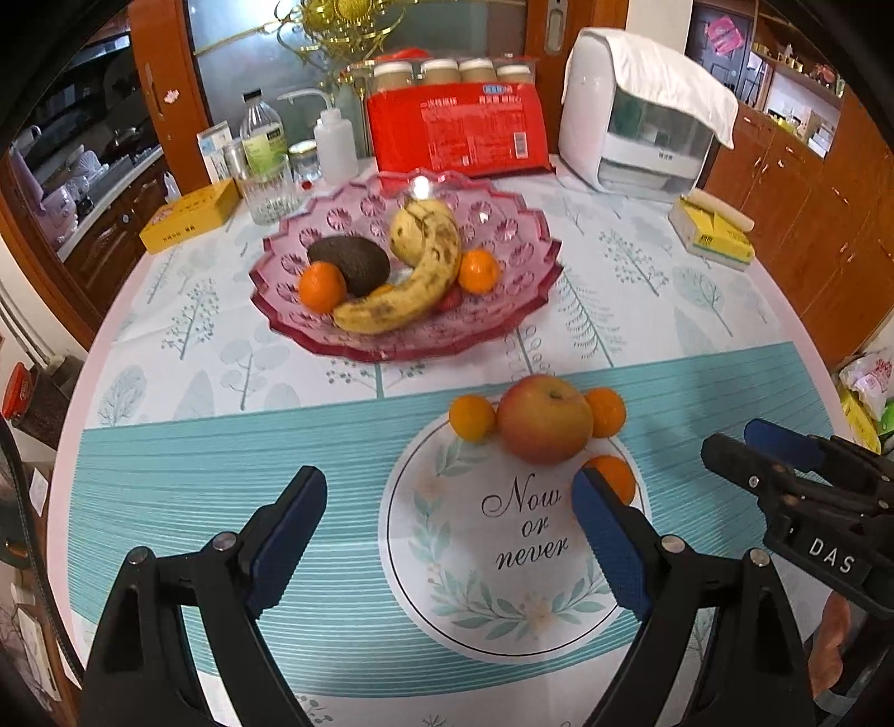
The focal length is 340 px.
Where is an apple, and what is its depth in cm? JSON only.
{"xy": [545, 420], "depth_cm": 20.1}
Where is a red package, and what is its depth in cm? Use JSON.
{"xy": [476, 130], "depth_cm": 39.3}
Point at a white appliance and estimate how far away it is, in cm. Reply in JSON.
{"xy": [616, 122], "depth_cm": 35.1}
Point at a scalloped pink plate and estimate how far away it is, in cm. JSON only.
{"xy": [495, 220], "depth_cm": 33.4}
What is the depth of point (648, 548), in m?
0.07
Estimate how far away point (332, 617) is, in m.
0.18
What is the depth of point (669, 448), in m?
0.25
